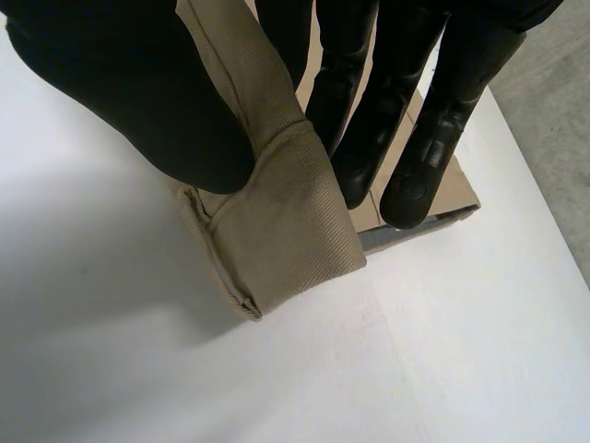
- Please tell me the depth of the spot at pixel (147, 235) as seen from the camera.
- 18.2 cm.
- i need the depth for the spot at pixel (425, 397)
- 26.1 cm.
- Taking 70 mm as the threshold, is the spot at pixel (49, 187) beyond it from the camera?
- Yep.
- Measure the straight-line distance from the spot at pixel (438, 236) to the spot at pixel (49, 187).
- 31.9 cm.
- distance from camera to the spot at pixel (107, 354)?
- 15.5 cm.
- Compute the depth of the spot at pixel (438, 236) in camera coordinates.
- 35.5 cm.
